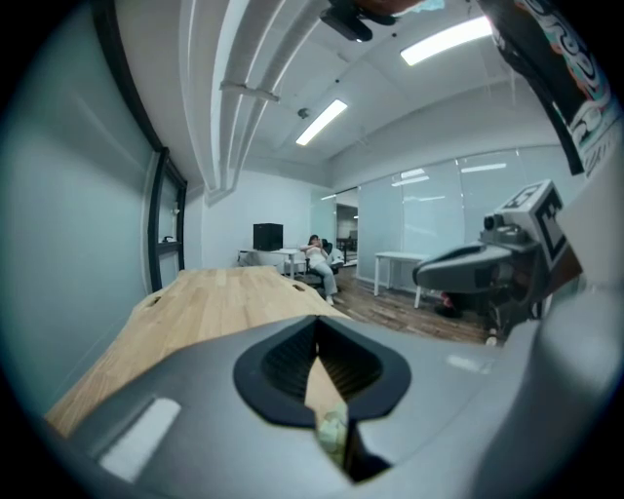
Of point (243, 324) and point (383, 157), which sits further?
point (383, 157)

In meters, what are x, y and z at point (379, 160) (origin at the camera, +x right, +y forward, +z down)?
(1.548, 3.023, -1.984)

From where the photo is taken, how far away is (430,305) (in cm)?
190.9

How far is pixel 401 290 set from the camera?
2.700m

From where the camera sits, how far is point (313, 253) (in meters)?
2.763

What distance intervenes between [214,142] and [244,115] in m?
1.364

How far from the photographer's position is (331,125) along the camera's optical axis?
2675mm

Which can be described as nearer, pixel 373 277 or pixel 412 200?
pixel 412 200

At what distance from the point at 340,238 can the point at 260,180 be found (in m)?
2.819

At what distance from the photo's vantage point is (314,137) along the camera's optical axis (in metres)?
3.140

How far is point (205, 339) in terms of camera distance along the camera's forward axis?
0.951 ft

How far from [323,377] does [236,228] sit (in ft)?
10.873

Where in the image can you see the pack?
(331, 432)

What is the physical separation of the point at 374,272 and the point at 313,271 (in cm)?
163.8

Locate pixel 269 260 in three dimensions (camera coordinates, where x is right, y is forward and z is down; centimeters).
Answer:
(-103.6, 333.2, 38.3)

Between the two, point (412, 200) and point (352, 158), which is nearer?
point (412, 200)

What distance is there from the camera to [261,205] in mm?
3290

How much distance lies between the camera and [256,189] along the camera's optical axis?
3.201m
